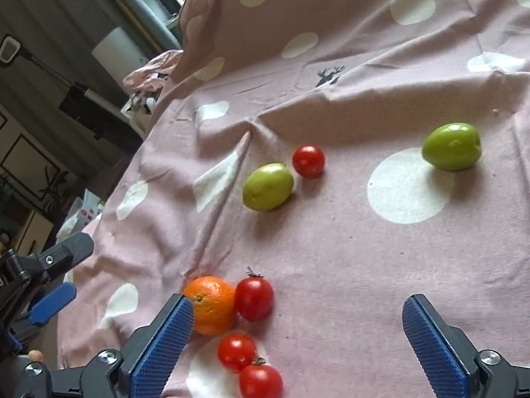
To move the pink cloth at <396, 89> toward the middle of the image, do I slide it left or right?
Left.
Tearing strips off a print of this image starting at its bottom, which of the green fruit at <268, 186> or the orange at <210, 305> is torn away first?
The orange.
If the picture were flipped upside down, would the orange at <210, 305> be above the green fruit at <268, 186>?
Yes.
